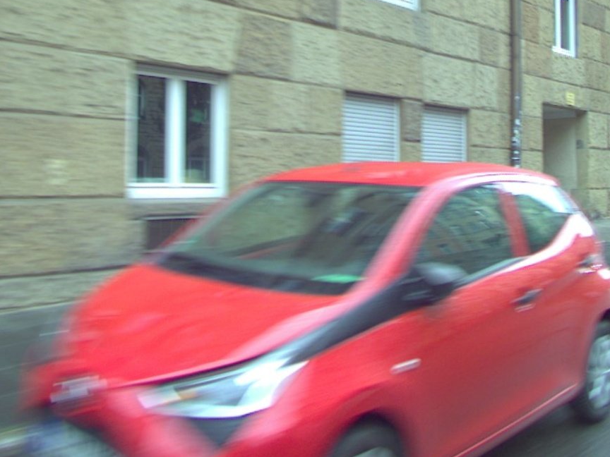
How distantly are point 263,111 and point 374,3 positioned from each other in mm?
2672

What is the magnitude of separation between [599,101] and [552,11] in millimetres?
2636

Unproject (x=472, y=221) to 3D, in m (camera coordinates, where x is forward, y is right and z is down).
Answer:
(3.93, 0.89, -0.05)

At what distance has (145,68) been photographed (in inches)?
287

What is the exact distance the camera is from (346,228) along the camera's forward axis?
4474mm

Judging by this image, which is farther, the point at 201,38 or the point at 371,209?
the point at 201,38

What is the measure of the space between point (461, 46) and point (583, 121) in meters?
5.32

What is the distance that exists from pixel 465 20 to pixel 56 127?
7646 millimetres

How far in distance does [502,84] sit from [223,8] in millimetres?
6526

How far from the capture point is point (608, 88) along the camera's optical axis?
632 inches

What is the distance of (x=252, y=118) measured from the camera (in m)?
8.25

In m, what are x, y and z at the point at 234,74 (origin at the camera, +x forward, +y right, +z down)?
(8.01, -0.82, -1.73)

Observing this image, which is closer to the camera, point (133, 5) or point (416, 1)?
point (133, 5)

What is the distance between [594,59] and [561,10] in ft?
4.69

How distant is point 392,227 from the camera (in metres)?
5.09

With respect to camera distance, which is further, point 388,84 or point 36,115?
point 388,84

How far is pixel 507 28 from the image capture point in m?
12.7

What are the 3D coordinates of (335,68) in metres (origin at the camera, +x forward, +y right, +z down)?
(9.28, 0.40, -2.06)

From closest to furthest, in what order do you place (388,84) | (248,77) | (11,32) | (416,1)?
(11,32)
(248,77)
(388,84)
(416,1)

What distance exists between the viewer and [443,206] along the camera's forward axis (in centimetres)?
334

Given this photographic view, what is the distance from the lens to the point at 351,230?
447 centimetres

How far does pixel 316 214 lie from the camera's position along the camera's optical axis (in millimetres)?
4544

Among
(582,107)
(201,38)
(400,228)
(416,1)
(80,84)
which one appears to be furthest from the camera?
(582,107)
